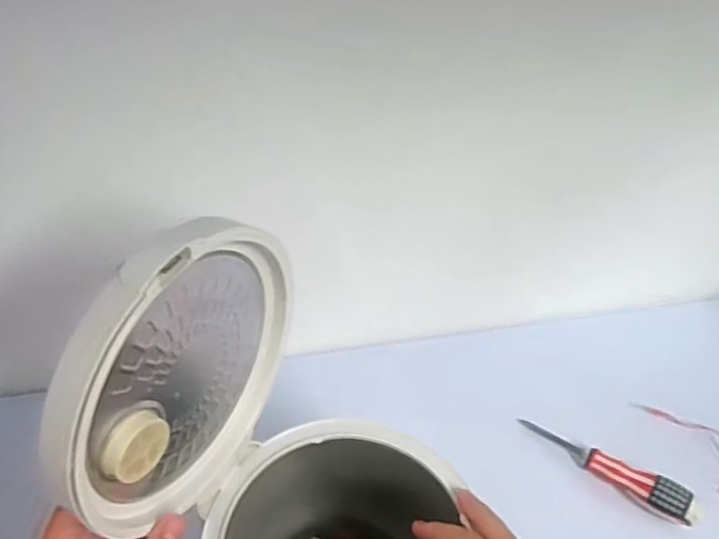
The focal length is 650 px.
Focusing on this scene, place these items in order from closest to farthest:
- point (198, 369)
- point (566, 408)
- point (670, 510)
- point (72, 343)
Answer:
point (72, 343) < point (198, 369) < point (670, 510) < point (566, 408)

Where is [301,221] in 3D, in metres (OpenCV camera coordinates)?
(-0.080, -0.067, 0.902)

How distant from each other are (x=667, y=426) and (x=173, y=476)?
0.597 m

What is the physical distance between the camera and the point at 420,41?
86.7 centimetres

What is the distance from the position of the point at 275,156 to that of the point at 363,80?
0.514ft

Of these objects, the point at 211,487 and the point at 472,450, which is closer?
the point at 211,487

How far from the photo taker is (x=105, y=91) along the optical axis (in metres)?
0.745

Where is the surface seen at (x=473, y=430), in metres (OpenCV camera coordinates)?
(0.152, 0.215, 0.876)

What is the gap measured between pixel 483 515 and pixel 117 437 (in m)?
0.271

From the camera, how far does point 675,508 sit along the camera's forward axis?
26.13 inches

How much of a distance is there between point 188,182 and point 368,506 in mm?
462

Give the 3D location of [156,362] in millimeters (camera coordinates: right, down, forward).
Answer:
(-118, 54, 373)

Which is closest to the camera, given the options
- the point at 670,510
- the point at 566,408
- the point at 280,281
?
the point at 280,281

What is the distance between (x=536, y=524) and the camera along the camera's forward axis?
80.8 centimetres

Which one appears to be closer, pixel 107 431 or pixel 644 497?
pixel 107 431

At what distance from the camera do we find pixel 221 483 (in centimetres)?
48.5

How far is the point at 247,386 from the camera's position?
49.5 centimetres

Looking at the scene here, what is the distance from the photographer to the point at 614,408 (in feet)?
2.694

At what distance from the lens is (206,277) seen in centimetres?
39.3

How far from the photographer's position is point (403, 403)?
2.946 feet

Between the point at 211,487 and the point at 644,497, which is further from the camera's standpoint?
the point at 644,497

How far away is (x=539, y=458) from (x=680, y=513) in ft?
0.607

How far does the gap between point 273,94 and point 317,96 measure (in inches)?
2.39
